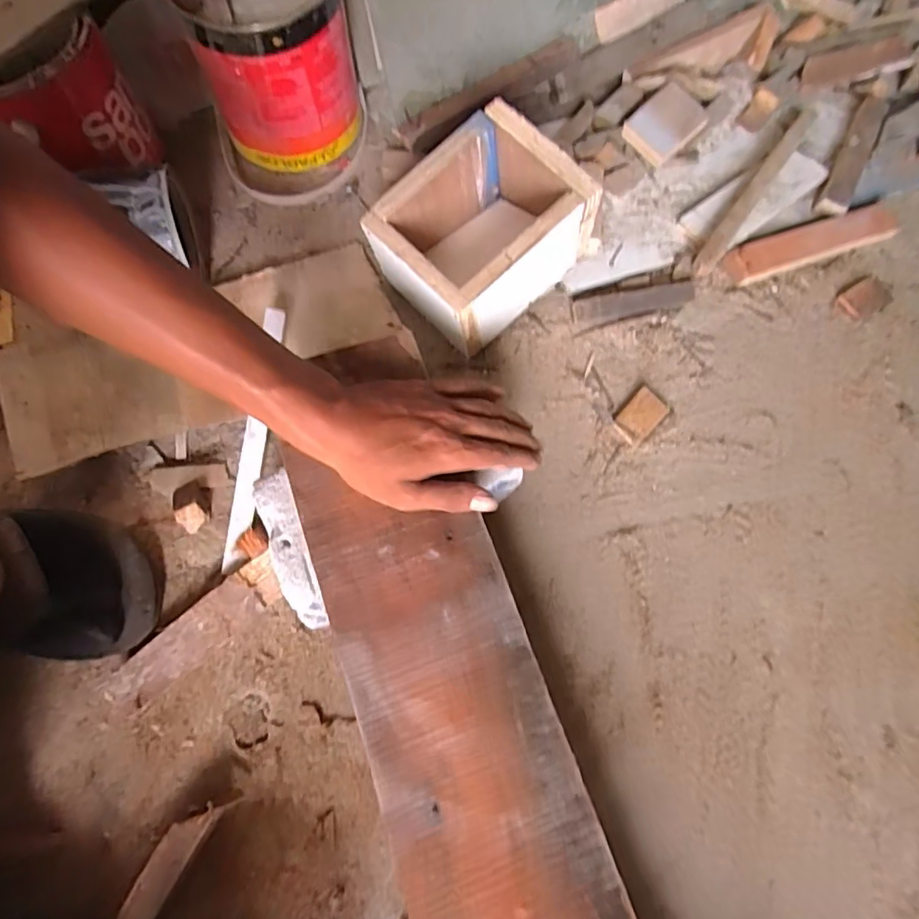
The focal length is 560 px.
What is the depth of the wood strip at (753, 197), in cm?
58.4
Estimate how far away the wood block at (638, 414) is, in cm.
51.7
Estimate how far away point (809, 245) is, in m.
0.565
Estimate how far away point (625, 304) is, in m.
0.539
